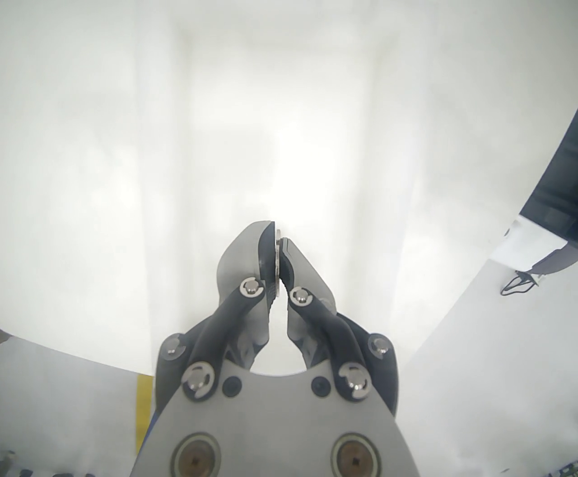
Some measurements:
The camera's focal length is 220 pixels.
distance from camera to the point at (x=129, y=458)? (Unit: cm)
169.1

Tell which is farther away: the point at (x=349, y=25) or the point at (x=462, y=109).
point at (x=462, y=109)

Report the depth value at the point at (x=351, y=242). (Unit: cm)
21.7

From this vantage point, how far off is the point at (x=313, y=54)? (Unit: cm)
15.5

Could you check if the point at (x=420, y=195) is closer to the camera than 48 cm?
yep

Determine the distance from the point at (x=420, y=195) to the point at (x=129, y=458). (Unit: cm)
286.7

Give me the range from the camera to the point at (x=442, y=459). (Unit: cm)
209.9

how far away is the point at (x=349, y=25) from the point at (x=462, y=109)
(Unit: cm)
11.6

